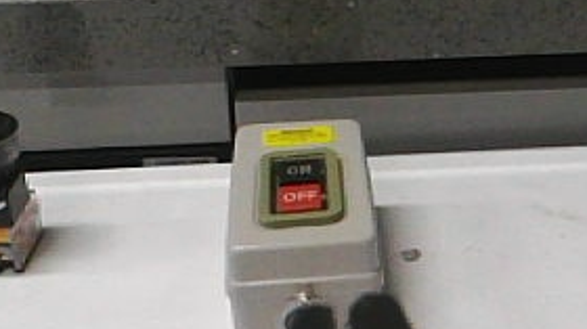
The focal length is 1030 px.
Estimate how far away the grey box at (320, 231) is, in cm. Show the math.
Physical span: about 5.7 cm
Opposite edges: (226, 241), (378, 225)
Apparent span = sqrt((378 - 226)^2 + (241 - 225)^2) = 153 px
Distance = focal length * physical span / apparent span = 1030 * 5.7 / 153 = 38.4 cm
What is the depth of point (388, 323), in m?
0.105
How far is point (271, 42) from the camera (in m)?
0.500
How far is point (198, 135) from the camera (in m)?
0.541
